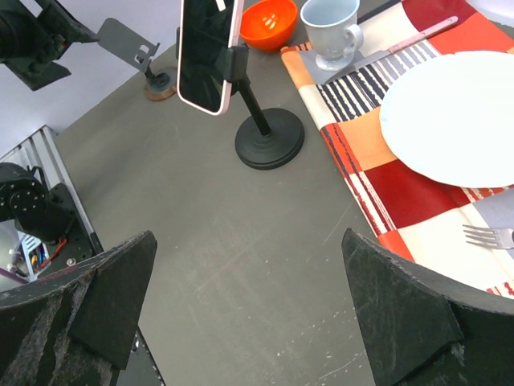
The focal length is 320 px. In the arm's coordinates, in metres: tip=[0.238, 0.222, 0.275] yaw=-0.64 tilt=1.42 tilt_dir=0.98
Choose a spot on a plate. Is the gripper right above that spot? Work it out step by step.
Plate: at (446, 112)
Going straight down, the gripper lands at: (312, 324)
Offset right in the picture ≈ 0.207 m
Offset up in the picture ≈ 0.253 m
Picture right, in the arm's axes = (cos(yaw), sin(yaw)) = (cos(-0.64), sin(-0.64)) = (0.802, -0.597)
Picture up, in the arm's axes = (-sin(yaw), cos(yaw)) = (0.597, 0.802)
Move = offset right · picture right + offset up · picture up = 0.207 · (0.802, -0.597) + 0.253 · (0.597, 0.802) = (0.317, 0.079) m
Goal = tip + move = (0.238, 0.222) + (0.317, 0.079) = (0.555, 0.301) m
Length of the move = √(0.317² + 0.079²) = 0.327 m
Lined up (within 0.02 m)? 0.327 ≥ 0.02, so no
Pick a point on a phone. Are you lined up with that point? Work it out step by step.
Phone: at (210, 22)
Going straight down, the gripper lands at: (312, 324)
Offset right in the picture ≈ -0.054 m
Offset up in the picture ≈ 0.253 m
Picture right, in the arm's axes = (cos(yaw), sin(yaw)) = (cos(-0.64), sin(-0.64)) = (0.802, -0.597)
Picture up, in the arm's axes = (-sin(yaw), cos(yaw)) = (0.597, 0.802)
Move = offset right · picture right + offset up · picture up = -0.054 · (0.802, -0.597) + 0.253 · (0.597, 0.802) = (0.108, 0.235) m
Goal = tip + move = (0.238, 0.222) + (0.108, 0.235) = (0.346, 0.457) m
Length of the move = √(0.108² + 0.235²) = 0.259 m
Lined up (within 0.02 m)? 0.259 ≥ 0.02, so no
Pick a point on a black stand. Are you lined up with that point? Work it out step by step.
Black stand: at (270, 137)
Going straight down, the gripper lands at: (312, 324)
Offset right in the picture ≈ -0.037 m
Offset up in the picture ≈ 0.268 m
Picture right, in the arm's axes = (cos(yaw), sin(yaw)) = (cos(-0.64), sin(-0.64)) = (0.802, -0.597)
Picture up, in the arm's axes = (-sin(yaw), cos(yaw)) = (0.597, 0.802)
Move = offset right · picture right + offset up · picture up = -0.037 · (0.802, -0.597) + 0.268 · (0.597, 0.802) = (0.130, 0.237) m
Goal = tip + move = (0.238, 0.222) + (0.130, 0.237) = (0.368, 0.459) m
Length of the move = √(0.130² + 0.237²) = 0.270 m
Lined up (within 0.02 m)? 0.270 ≥ 0.02, so no
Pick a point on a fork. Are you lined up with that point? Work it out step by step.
Fork: at (487, 237)
Going straight down, the gripper lands at: (312, 324)
Offset right in the picture ≈ 0.205 m
Offset up in the picture ≈ 0.081 m
Picture right, in the arm's axes = (cos(yaw), sin(yaw)) = (cos(-0.64), sin(-0.64)) = (0.802, -0.597)
Picture up, in the arm's axes = (-sin(yaw), cos(yaw)) = (0.597, 0.802)
Move = offset right · picture right + offset up · picture up = 0.205 · (0.802, -0.597) + 0.081 · (0.597, 0.802) = (0.213, -0.057) m
Goal = tip + move = (0.238, 0.222) + (0.213, -0.057) = (0.451, 0.165) m
Length of the move = √(0.213² + (-0.057)²) = 0.220 m
Lined up (within 0.02 m)? 0.220 ≥ 0.02, so no
